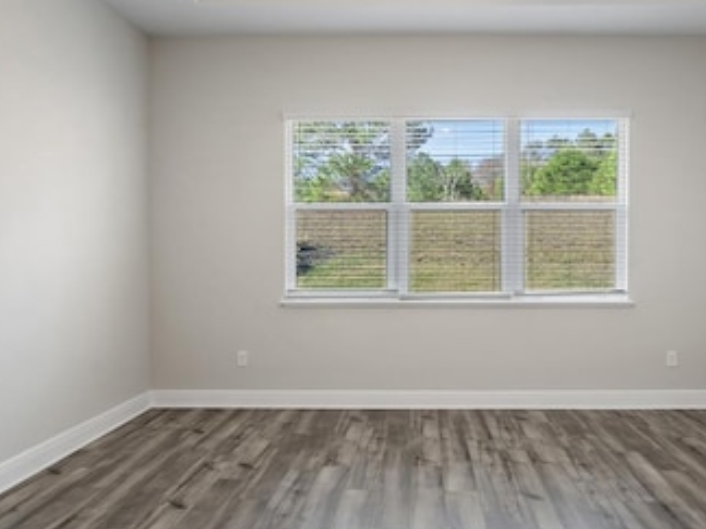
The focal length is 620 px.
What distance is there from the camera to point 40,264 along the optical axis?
3715 millimetres

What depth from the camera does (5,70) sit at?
3.40 meters

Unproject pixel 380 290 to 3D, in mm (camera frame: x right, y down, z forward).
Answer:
(238, 200, 4801)

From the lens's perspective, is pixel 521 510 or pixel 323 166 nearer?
pixel 521 510

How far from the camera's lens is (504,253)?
4626 millimetres

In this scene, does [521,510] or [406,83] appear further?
[406,83]

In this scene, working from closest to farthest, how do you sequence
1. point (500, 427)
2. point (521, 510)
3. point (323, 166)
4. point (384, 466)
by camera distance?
point (521, 510), point (384, 466), point (500, 427), point (323, 166)

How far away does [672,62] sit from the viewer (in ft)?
14.2

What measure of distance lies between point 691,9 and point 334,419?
3694 millimetres

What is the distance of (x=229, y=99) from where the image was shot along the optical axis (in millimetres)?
4843

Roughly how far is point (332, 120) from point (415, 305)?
5.01 feet

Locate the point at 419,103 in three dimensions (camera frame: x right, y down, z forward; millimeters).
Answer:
(520, -1206, 4624)

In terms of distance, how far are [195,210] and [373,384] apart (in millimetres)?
1866

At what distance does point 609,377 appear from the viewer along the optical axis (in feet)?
14.6

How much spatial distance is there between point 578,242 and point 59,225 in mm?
3428

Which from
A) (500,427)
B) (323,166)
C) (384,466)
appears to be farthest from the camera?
(323,166)

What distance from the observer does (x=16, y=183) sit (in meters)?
3.51

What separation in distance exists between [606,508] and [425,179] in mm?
2731

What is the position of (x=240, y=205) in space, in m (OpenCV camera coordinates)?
(-0.80, -0.44, 4.86)

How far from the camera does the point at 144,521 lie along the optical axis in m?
2.91

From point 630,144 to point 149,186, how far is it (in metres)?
3.61

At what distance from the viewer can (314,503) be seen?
299 centimetres

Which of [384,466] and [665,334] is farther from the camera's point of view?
[665,334]
